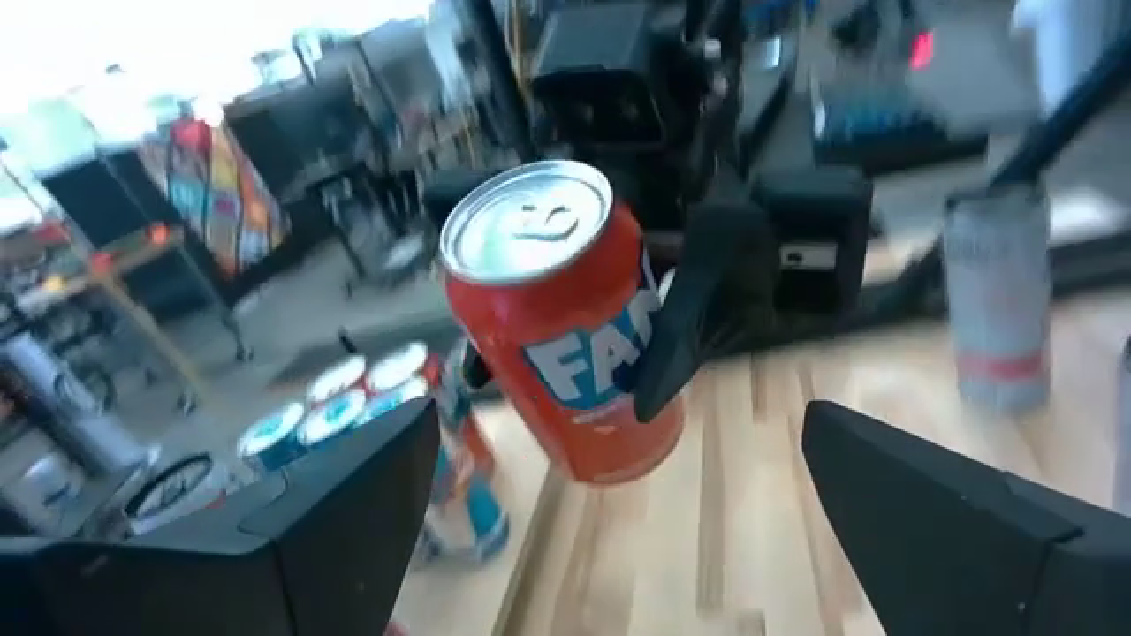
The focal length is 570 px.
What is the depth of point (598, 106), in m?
0.214
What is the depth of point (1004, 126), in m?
0.680
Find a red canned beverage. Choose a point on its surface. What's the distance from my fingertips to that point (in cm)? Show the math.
Where the fingertips would meet: at (623, 423), depth ≈ 11.0 cm
Red canned beverage: at (548, 272), depth ≈ 15.5 cm
Ahead = object depth − fingertip depth = 15.5 − 11.0 = 4.5 cm
Right of the fingertips ≈ -1.6 cm
Down from the fingertips ≈ -3.3 cm
Straight-line distance = √(ahead² + right² + down²) = √(4.5² + (-1.6)² + (-3.3)²) = 5.8 cm
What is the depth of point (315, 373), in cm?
335.6
